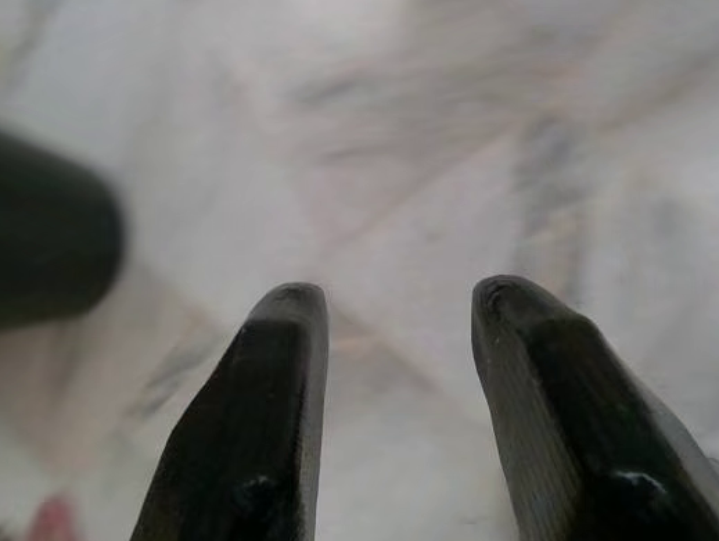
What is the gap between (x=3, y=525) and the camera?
82.6 centimetres

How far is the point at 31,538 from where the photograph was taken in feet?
2.67

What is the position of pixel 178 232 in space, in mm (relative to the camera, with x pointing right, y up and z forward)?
(-251, 53, 779)

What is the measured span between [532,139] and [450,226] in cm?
14.2

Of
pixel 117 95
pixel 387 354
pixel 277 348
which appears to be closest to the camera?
pixel 277 348

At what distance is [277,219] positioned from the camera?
74.4cm

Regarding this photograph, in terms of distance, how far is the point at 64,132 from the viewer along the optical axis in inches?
31.86

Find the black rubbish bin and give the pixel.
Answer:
(14, 237)

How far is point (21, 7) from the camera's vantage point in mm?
819

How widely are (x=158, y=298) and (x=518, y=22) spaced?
0.61m

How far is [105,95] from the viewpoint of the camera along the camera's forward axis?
0.80m

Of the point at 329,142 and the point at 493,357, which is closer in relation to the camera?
the point at 493,357

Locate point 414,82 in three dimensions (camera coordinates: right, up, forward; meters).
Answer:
(0.072, 0.245, 0.731)

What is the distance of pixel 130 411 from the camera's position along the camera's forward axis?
0.78 meters

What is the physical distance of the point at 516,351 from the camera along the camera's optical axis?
0.249ft

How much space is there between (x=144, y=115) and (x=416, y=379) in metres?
0.52

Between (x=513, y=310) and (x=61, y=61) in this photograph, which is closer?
(x=513, y=310)

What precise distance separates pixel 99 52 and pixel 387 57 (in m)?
0.41
